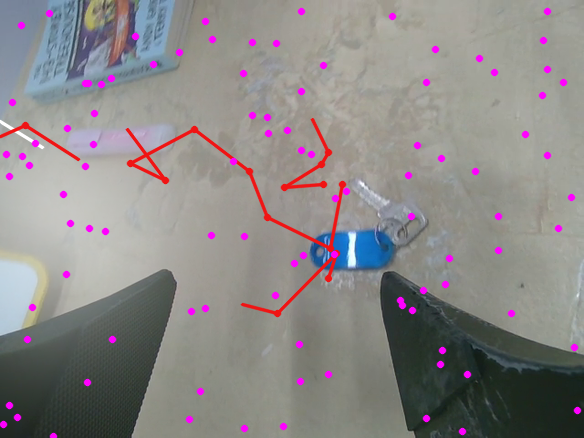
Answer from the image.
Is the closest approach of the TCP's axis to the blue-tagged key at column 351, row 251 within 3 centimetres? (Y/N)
N
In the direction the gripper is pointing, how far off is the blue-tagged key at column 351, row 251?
Roughly 4.4 centimetres ahead of the tips.
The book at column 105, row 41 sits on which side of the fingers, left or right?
The answer is left.
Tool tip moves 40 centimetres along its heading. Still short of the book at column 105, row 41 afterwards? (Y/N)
N
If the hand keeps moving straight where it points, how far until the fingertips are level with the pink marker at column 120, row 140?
17.4 centimetres.
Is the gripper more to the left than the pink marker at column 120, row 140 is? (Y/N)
N
